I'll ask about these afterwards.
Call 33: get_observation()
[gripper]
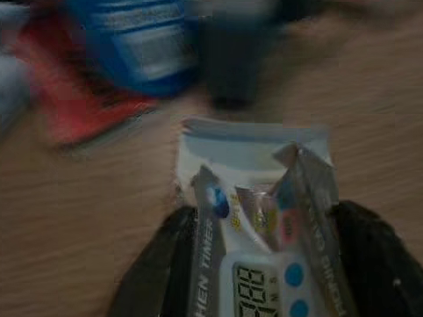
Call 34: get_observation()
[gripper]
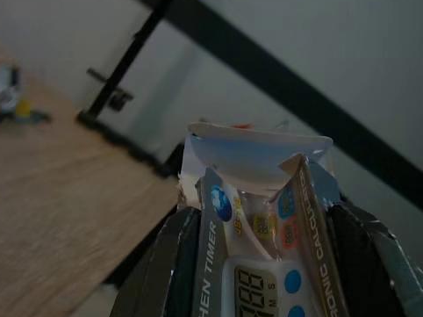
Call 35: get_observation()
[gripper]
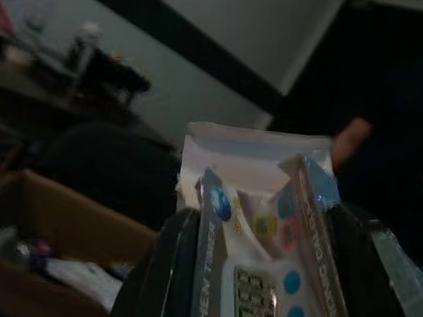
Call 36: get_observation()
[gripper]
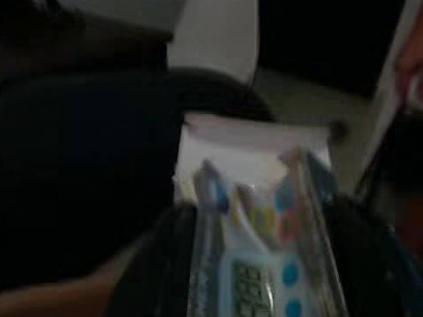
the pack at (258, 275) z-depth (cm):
9.9
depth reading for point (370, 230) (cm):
7.9
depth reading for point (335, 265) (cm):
8.7
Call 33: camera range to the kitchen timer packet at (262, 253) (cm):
9.9
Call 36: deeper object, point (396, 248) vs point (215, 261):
point (215, 261)
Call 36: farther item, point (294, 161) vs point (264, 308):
point (294, 161)
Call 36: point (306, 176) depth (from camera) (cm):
11.2
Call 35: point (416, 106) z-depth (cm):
95.0
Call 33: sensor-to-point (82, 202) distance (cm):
12.8
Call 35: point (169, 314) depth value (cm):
7.0
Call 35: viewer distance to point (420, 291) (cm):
6.4
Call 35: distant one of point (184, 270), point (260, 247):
point (260, 247)
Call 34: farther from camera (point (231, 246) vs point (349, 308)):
point (231, 246)
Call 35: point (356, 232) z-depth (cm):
7.9
